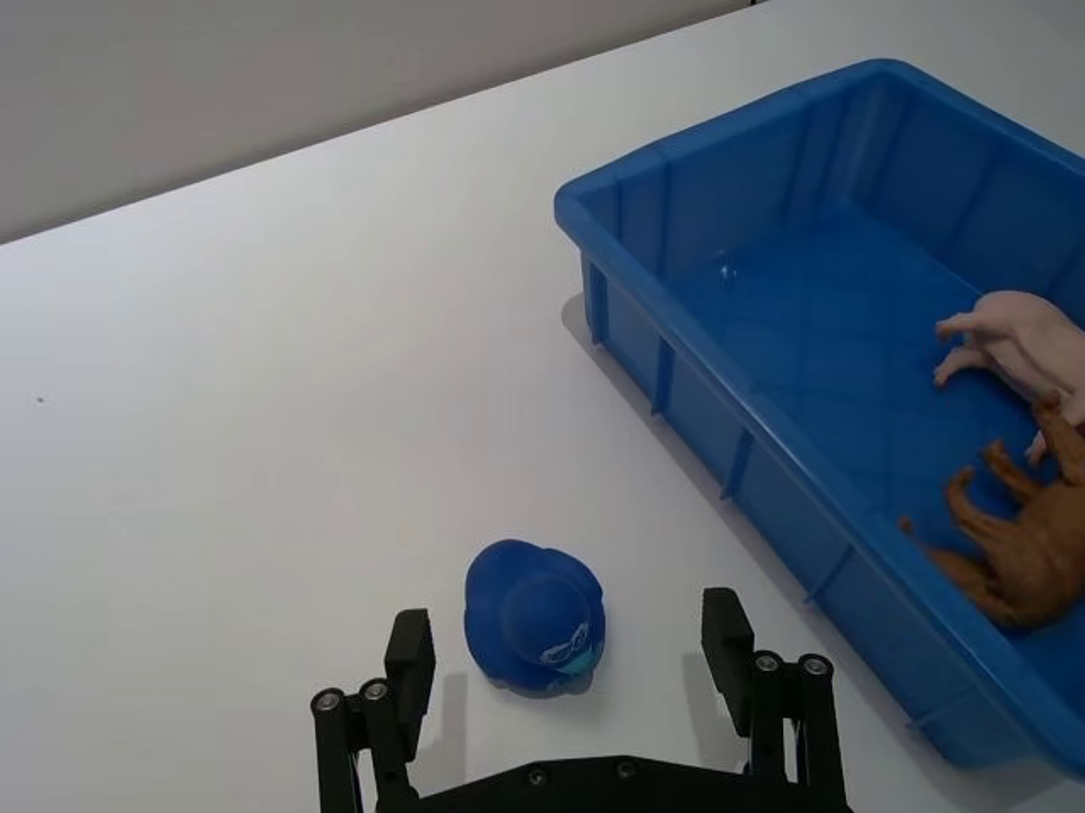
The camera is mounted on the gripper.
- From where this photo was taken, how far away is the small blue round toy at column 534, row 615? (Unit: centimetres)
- The small blue round toy at column 534, row 615 sits about 18.8 centimetres away.
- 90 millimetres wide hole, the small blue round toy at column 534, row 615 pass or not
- Yep.
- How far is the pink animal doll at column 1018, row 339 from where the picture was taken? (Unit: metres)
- Estimated at 0.252 metres.
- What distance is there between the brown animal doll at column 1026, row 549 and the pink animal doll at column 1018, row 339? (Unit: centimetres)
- Straight line: 9.2 centimetres.
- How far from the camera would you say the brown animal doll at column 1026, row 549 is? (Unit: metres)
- It's roughly 0.201 metres from the lens.
